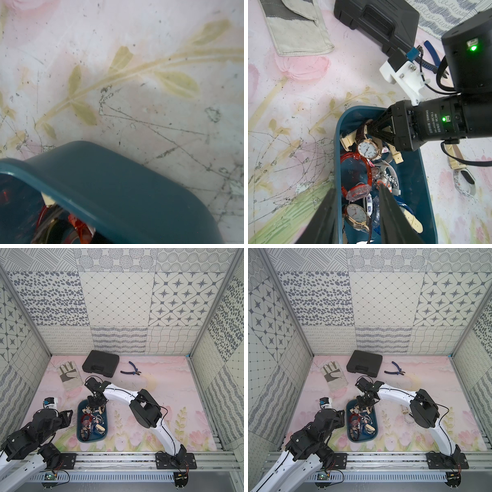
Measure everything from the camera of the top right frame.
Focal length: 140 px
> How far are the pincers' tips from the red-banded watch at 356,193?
5.1 inches
